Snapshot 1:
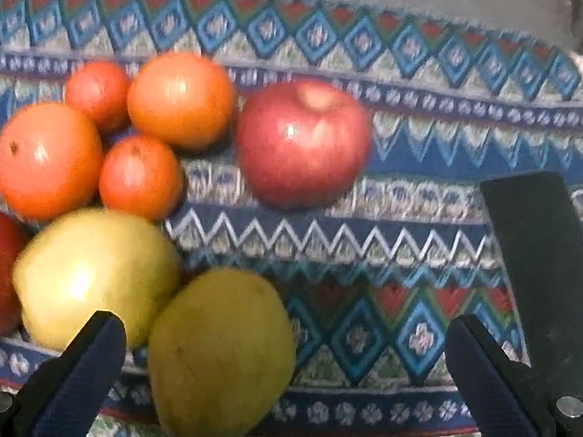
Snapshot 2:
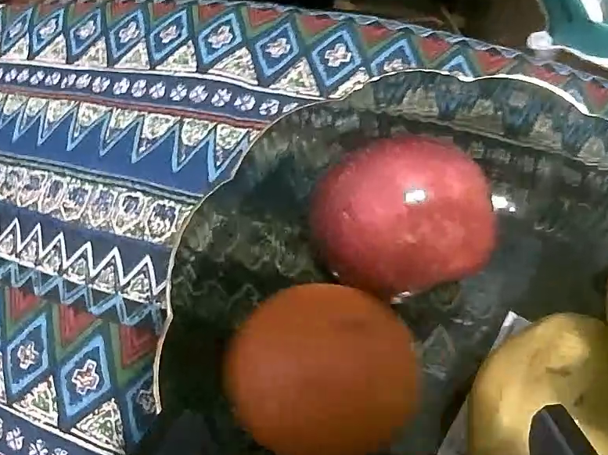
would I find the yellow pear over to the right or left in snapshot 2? right
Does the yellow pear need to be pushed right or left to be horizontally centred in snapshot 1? right
